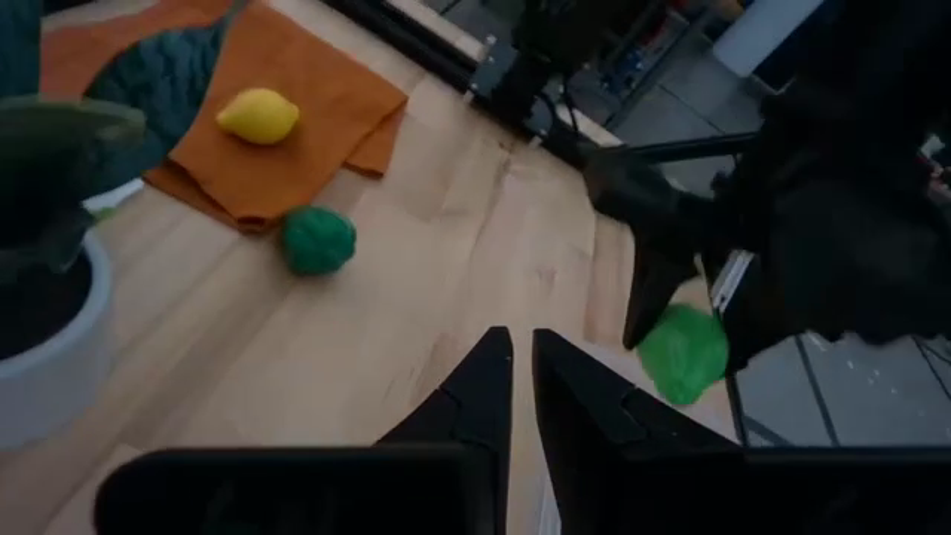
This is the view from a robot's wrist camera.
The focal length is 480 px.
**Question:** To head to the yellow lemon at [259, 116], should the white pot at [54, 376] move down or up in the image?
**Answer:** up

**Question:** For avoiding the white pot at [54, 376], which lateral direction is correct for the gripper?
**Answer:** right

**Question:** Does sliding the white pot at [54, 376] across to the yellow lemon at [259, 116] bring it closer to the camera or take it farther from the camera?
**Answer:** farther

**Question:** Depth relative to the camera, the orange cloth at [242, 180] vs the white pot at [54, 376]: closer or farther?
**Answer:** farther

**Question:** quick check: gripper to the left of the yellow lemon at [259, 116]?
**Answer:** no

